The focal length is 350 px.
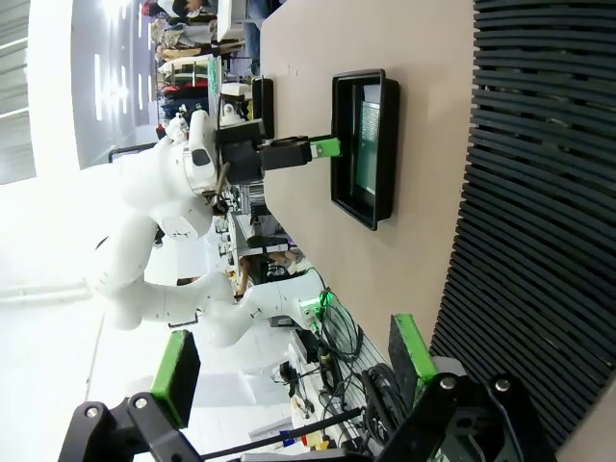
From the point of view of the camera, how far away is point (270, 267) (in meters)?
3.44

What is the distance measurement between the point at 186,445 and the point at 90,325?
14.558ft

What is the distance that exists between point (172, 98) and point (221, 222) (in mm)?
1769

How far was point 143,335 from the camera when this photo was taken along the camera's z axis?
140.73 inches

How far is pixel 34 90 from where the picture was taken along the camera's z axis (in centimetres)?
280.5

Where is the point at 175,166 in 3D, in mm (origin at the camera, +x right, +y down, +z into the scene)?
(-185, -102, 452)

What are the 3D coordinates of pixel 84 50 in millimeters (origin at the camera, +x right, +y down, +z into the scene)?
(-2869, -2413, 3306)

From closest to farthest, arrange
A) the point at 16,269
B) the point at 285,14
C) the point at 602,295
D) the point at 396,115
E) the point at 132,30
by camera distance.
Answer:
the point at 602,295
the point at 396,115
the point at 285,14
the point at 16,269
the point at 132,30

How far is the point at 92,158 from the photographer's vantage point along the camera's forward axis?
12.913ft

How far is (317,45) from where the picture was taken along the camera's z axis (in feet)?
1.83

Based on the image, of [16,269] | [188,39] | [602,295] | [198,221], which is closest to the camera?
[602,295]

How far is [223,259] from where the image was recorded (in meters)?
2.77

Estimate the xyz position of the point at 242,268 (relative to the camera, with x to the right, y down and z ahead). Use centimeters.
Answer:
(-57.4, 24.4, 294.2)

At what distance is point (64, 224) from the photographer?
3.56 meters

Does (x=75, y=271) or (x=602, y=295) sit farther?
(x=75, y=271)

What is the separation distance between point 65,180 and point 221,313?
370.2 centimetres

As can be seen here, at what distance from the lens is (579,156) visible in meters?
0.17

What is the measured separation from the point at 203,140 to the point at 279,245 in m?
2.56

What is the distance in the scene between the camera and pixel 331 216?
0.61 m

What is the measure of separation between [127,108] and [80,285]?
3.78 metres

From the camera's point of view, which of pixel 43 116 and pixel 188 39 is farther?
pixel 188 39

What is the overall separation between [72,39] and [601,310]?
462.6 centimetres

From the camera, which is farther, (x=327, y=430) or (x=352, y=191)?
(x=327, y=430)
